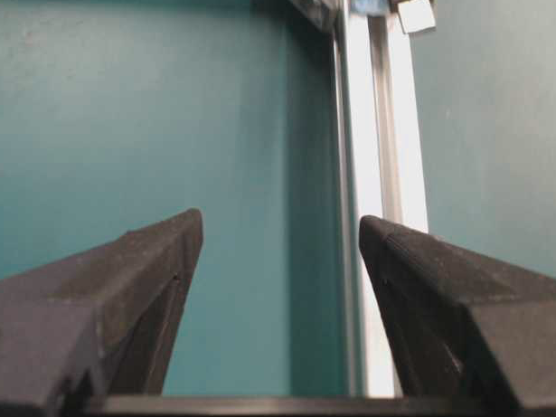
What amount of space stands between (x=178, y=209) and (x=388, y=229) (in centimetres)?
12.0

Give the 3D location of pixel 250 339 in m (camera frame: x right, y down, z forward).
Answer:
(-0.011, 0.052, 0.229)

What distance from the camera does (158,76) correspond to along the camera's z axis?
10.16 inches

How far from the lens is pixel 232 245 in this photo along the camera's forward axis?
239 mm

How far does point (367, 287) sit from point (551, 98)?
150mm

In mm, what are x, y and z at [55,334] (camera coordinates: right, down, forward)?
(-35, 20, 90)

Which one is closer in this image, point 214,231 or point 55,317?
point 55,317

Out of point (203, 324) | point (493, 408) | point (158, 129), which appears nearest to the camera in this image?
point (493, 408)

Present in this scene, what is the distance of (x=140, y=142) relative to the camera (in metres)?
0.247

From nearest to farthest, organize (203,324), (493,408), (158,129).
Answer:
(493,408) → (203,324) → (158,129)

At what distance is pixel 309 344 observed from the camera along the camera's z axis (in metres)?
0.233

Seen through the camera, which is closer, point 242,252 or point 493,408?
point 493,408

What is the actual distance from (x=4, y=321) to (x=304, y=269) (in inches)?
6.28

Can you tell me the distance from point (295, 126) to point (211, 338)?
101mm

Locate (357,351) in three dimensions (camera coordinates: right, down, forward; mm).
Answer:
(30, 54, 217)

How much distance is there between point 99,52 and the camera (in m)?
0.257

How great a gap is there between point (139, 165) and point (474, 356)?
18.3 centimetres

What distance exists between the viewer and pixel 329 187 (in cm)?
25.6

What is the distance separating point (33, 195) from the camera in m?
0.233

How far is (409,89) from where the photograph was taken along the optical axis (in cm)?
24.3

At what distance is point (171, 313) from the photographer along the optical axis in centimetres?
13.7

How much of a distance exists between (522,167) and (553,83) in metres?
0.053

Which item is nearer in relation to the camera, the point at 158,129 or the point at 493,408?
the point at 493,408
